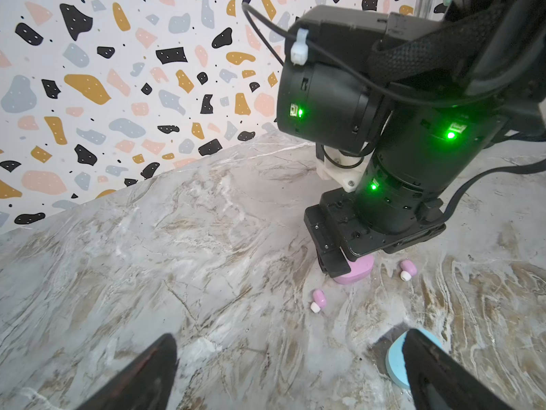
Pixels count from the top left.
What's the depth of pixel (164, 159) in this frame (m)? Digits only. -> 0.579
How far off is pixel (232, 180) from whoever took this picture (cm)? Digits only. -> 50.2
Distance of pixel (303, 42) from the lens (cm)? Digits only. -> 12.3
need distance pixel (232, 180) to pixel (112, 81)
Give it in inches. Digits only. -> 10.8
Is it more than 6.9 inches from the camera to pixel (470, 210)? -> yes
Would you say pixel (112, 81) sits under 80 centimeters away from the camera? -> yes
